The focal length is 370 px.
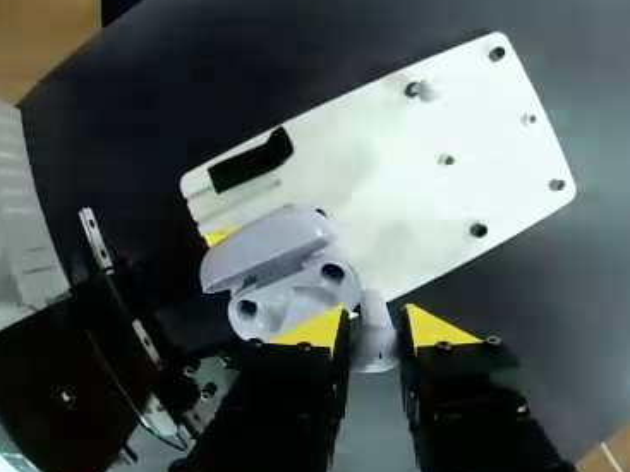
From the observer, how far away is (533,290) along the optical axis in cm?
27.3

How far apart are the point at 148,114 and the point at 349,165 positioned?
0.18 metres

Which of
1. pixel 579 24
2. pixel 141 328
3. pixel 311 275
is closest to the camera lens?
pixel 311 275

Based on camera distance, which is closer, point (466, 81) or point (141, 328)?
point (141, 328)

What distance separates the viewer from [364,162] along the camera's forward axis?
266mm

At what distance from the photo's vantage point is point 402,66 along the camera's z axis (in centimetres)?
25.9

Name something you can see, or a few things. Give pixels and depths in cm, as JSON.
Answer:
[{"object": "small pale earbud", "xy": [369, 349], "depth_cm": 11.0}]

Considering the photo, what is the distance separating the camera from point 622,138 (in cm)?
24.3

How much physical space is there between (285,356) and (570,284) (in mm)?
293

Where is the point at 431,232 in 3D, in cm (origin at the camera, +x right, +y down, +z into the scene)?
(8.9, -0.2, 26.9)

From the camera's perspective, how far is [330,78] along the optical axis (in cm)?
26.7

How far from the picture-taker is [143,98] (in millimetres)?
287

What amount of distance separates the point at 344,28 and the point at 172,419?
0.957ft

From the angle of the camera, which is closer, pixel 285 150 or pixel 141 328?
pixel 141 328

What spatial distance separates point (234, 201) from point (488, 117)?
0.21m

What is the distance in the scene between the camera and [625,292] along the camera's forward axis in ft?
0.86

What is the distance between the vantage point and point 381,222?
27.1cm

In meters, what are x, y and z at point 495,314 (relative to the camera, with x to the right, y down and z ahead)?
(0.149, 0.072, 0.279)
